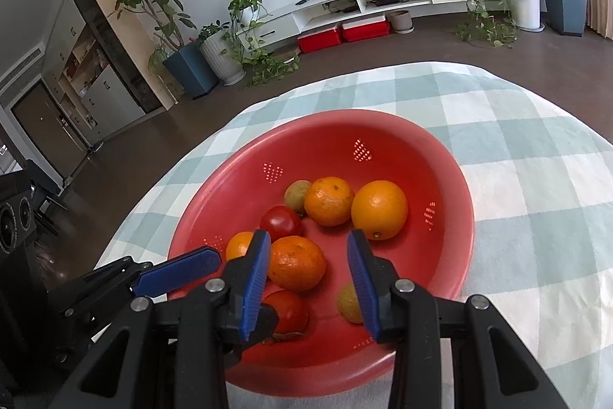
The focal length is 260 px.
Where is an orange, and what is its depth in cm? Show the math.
Position in the image: (328, 201)
Endpoints: (323, 226), (333, 177)
Apparent span = sqrt((333 - 323)^2 + (226 - 177)^2) = 50 px
Actual span: about 3.8 cm
Distance = focal length * actual span / apparent span = 260 * 3.8 / 50 = 19.8 cm
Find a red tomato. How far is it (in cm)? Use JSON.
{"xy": [290, 308], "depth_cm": 14.0}
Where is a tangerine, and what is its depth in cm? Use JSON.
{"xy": [297, 266], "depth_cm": 15.5}
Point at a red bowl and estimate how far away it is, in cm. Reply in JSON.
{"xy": [232, 206], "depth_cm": 22.4}
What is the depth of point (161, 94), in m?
2.663
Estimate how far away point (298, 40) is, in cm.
193.8
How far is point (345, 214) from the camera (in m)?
0.187
